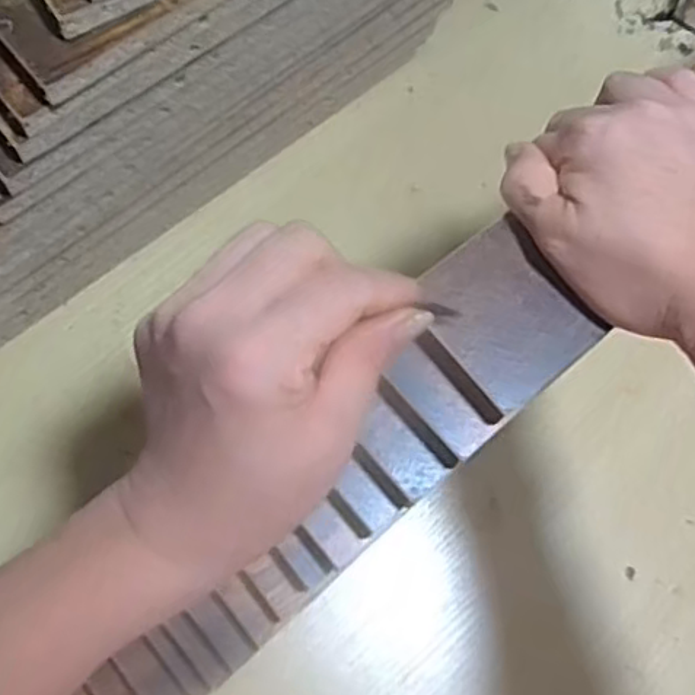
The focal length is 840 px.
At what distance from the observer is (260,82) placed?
50.0 cm

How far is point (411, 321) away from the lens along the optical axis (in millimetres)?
302

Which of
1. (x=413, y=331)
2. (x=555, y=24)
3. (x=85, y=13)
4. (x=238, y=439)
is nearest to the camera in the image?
(x=238, y=439)

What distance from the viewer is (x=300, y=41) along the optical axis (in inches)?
19.50

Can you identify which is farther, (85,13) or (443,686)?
(443,686)

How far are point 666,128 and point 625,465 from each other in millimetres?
283

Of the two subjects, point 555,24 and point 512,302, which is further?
point 555,24

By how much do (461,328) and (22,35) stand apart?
9.64 inches

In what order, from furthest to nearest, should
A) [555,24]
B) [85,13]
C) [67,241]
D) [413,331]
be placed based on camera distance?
[555,24]
[67,241]
[85,13]
[413,331]

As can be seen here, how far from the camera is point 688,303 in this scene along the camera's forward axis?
0.289 meters

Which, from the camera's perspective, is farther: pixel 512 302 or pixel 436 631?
pixel 436 631

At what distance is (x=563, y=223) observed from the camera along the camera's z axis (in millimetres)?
308

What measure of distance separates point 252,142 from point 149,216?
87 mm

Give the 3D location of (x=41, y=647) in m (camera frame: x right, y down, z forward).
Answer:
(-0.098, 0.095, 0.281)

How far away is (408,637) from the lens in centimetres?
51.5

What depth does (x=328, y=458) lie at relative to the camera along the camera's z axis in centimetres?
28.1

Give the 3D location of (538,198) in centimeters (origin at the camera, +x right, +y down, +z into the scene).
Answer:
(7.2, -5.7, 31.5)

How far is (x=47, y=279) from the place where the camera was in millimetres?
509

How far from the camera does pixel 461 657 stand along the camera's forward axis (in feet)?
1.686

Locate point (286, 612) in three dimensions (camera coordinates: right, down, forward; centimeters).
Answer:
(-2.7, 11.4, 38.2)

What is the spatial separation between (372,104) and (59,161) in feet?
0.888

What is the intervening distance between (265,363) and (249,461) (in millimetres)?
33

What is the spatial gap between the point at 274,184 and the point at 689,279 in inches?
14.07
